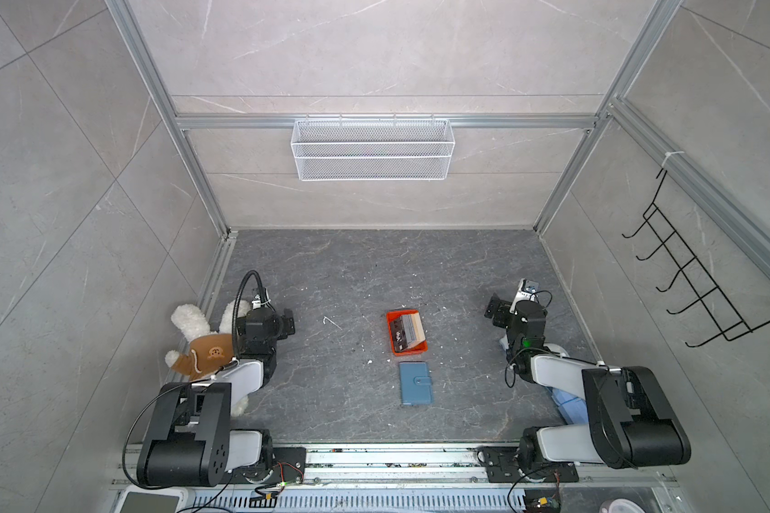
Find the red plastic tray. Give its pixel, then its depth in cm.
(392, 316), 95.9 cm
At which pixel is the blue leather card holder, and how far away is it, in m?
(417, 386), 0.855 m
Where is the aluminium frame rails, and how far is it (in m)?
(589, 120), 0.948 m
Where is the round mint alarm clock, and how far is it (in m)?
(554, 347), 0.904 m
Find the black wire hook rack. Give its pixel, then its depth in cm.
(711, 297), 65.2 cm
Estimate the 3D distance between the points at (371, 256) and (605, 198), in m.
0.719
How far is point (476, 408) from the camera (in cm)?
83.3
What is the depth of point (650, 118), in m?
0.799
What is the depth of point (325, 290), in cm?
106.0
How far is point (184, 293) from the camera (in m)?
1.039
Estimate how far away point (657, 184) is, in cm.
76.0
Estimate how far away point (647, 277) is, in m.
0.814
